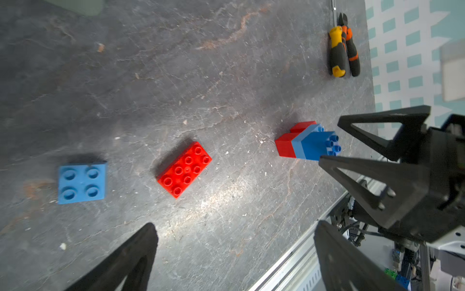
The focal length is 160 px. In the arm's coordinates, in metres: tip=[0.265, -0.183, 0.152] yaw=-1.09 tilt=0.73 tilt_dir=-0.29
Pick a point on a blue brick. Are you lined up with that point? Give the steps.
Blue brick: pixel (81, 179)
Going straight down, the gripper lands at: (181, 189)
Error right in the image ≈ -0.091 m
Error up in the image ≈ 0.020 m
Image right, in the arm's axes = (cos(yaw), sin(yaw)) = (cos(-1.09), sin(-1.09)) = (0.462, -0.887)
Image up, in the arm's axes = (-sin(yaw), cos(yaw)) = (0.887, 0.462)
Move = error right × image right + error up × image up = -0.091 × (0.462, -0.887) + 0.020 × (0.887, 0.462) = (-0.024, 0.090) m
New position = tip + move = (0.265, -0.183) + (-0.024, 0.090) = (0.241, -0.093) m
Distance to move = √((-0.024)² + 0.090²) = 0.093 m
Lined up (within 0.02 m)? 0.093 ≥ 0.02, so no
